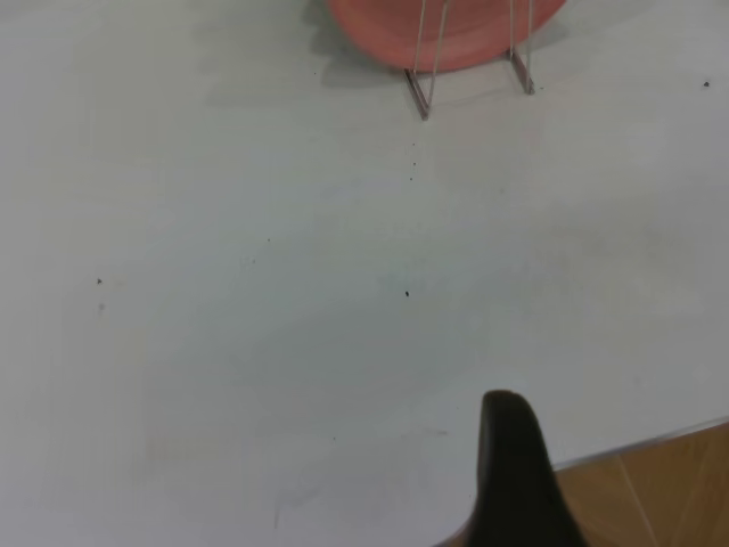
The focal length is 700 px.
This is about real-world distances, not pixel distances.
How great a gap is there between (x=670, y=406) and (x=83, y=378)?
0.370 metres

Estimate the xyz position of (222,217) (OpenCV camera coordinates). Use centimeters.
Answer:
(-11.0, -4.8, 51.2)

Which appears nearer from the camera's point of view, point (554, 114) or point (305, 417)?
point (305, 417)

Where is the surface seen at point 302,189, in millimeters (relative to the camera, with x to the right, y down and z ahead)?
(-52, -69, 519)

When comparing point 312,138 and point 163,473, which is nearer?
point 163,473

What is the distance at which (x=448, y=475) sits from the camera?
41.4cm

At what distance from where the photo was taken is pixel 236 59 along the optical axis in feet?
1.912

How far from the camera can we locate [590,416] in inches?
16.69

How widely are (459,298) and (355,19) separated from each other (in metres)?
0.224

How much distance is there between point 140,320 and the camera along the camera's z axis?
0.477m

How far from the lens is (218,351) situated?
18.20 inches

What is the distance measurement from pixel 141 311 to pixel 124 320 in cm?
1.3

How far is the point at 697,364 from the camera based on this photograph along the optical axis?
435 mm

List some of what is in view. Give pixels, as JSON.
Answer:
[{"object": "wooden floor", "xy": [662, 490]}]

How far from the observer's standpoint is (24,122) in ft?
1.858

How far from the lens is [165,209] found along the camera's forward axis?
0.519m

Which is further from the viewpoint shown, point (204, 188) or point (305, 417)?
point (204, 188)

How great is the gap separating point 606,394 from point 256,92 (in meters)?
0.351
